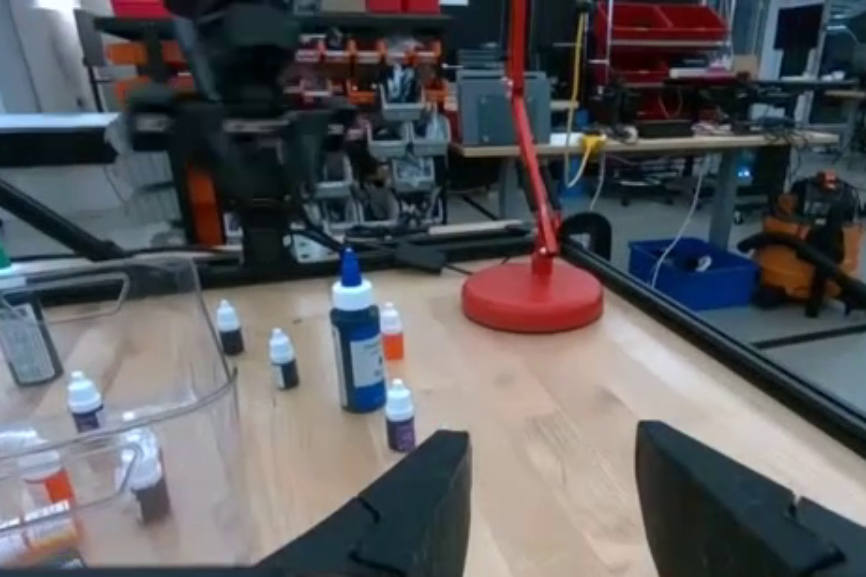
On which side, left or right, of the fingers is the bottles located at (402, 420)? Left.
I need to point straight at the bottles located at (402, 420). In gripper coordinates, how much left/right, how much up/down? 7.4 centimetres to the left, 13.8 centimetres down.
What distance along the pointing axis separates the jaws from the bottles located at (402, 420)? 26.3 centimetres.
